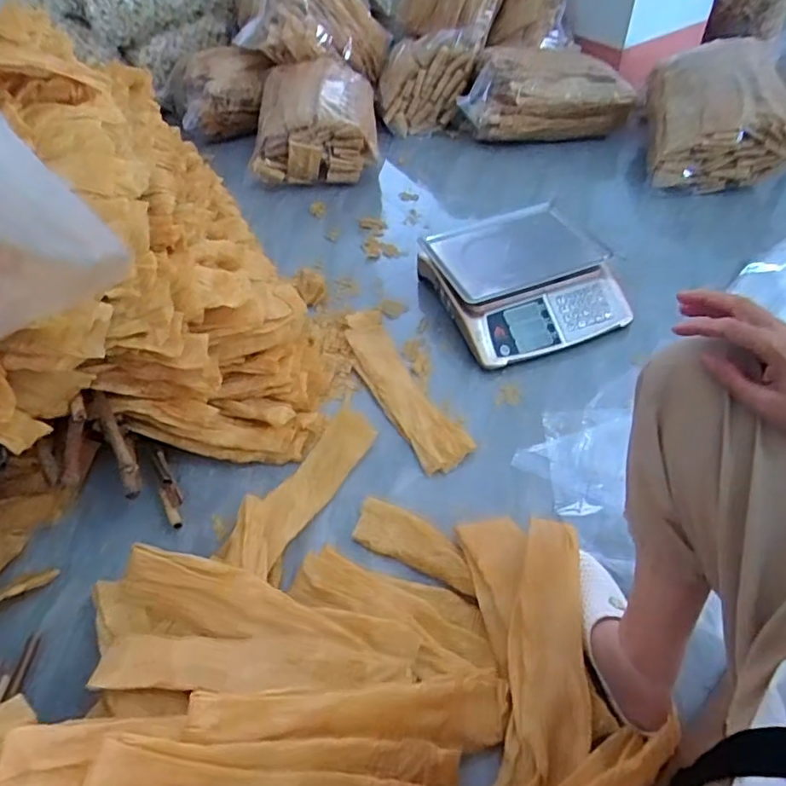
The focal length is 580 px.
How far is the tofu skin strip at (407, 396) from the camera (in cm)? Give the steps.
Endpoints: (345, 316), (456, 466)
Actual size: about 33.8 cm
Apparent size = sqrt((456 - 345)^2 + (466 - 316)^2) = 187 px
Depth = focal length * actual size / apparent size = 580 * 33.8 / 187 = 104.8 cm
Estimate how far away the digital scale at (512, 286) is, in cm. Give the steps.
Endpoints: (442, 304), (609, 254)
Actual size: about 34.9 cm
Apparent size = sqrt((609 - 442)^2 + (304 - 254)^2) = 174 px
Depth = focal length * actual size / apparent size = 580 * 34.9 / 174 = 116.3 cm
